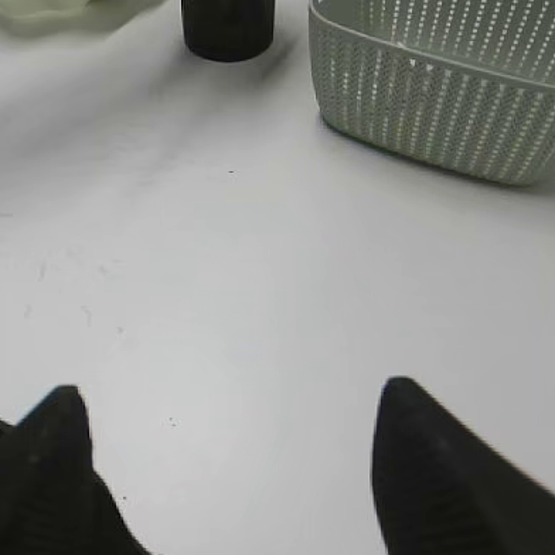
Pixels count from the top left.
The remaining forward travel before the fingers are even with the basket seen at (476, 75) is 32.6cm.
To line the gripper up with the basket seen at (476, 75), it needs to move 14.9cm right.
